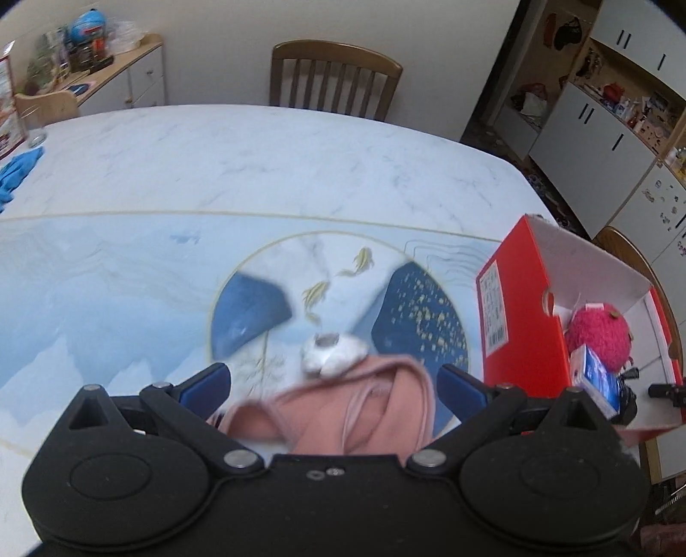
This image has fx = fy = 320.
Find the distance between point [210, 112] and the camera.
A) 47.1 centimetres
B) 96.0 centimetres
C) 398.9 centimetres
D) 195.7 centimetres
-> A) 47.1 centimetres
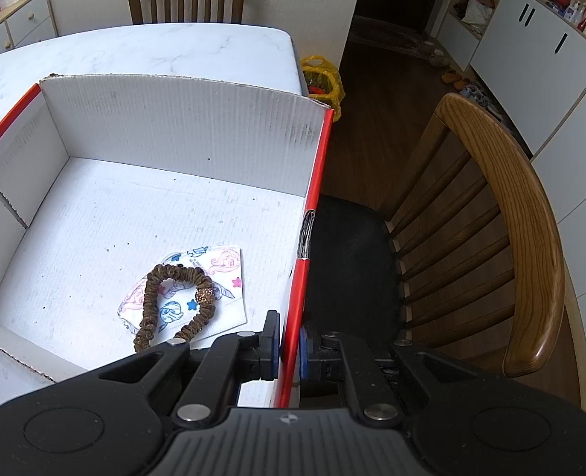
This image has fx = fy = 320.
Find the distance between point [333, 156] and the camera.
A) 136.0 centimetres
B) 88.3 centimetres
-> A) 136.0 centimetres
